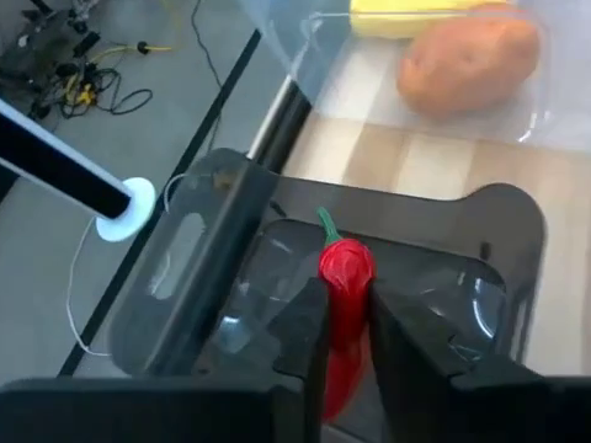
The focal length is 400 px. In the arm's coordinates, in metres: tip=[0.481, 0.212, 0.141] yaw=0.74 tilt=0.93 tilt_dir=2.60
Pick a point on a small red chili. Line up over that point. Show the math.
Small red chili: pixel (345, 266)
Spot straight below the gripper: (349, 294)
Gap right in the picture ~ 0.003 m
Gap up in the picture ~ 0.003 m
Picture right, in the arm's axes = (cos(yaw), sin(yaw)) = (cos(0.74), sin(0.74)) = (0.738, 0.674)
Picture up, in the arm's axes = (-sin(yaw), cos(yaw)) = (-0.674, 0.738)
Move = gap right * picture right + gap up * picture up = 0.003 * (0.738, 0.674) + 0.003 * (-0.674, 0.738) = (0.000, 0.004) m
New position = tip + move = (0.481, 0.212) + (0.000, 0.004) = (0.481, 0.216) m
Length of the move = sqrt(0.000**2 + 0.004**2) = 0.004 m
Lined up already (within 0.02 m)? 0.004 < 0.02, so yes
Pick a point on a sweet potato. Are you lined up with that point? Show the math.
Sweet potato: pixel (466, 62)
Spot straight below the gripper: (349, 294)
Gap right in the picture ~ 0.054 m
Gap up in the picture ~ 0.143 m
Picture right, in the arm's axes = (cos(yaw), sin(yaw)) = (cos(0.74), sin(0.74)) = (0.738, 0.674)
Picture up, in the arm's axes = (-sin(yaw), cos(yaw)) = (-0.674, 0.738)
Move = gap right * picture right + gap up * picture up = 0.054 * (0.738, 0.674) + 0.143 * (-0.674, 0.738) = (-0.057, 0.142) m
New position = tip + move = (0.481, 0.212) + (-0.057, 0.142) = (0.424, 0.354) m
Length of the move = sqrt((-0.057)**2 + 0.142**2) = 0.153 m
Lined up (within 0.02 m)? 0.153 >= 0.02, so no
